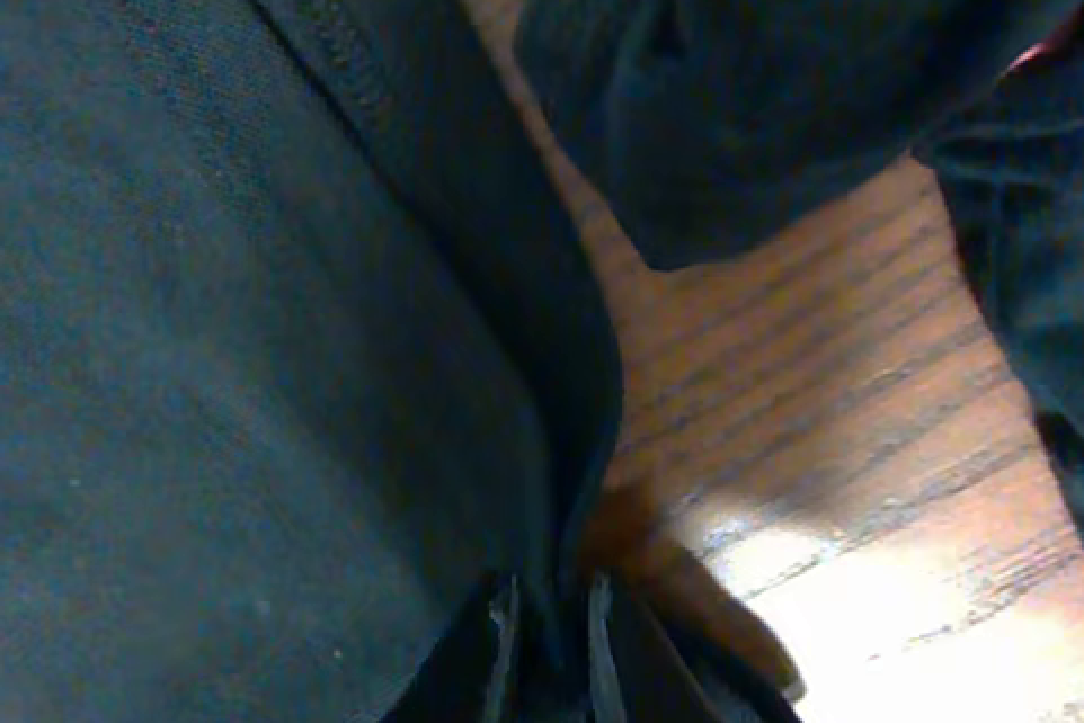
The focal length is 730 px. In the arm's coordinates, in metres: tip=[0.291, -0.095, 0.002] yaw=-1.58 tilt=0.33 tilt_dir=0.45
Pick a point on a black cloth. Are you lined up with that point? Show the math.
Black cloth: at (756, 73)
Going straight down, the gripper lands at: (562, 585)
Offset right in the image ≈ 0.021 m
Offset up in the image ≈ 0.062 m
Image right, in the arm's axes = (cos(yaw), sin(yaw)) = (cos(-1.58), sin(-1.58)) = (-0.009, -1.000)
Image up, in the arm's axes = (-sin(yaw), cos(yaw)) = (1.000, -0.009)
Move = offset right · image right + offset up · image up = 0.021 · (-0.009, -1.000) + 0.062 · (1.000, -0.009) = (0.062, -0.022) m
Target = tip + move = (0.291, -0.095) + (0.062, -0.022) = (0.353, -0.117) m
Length of the move = √(0.062² + (-0.022)²) = 0.066 m
Lined up (within 0.02 m)? 0.066 ≥ 0.02, so no
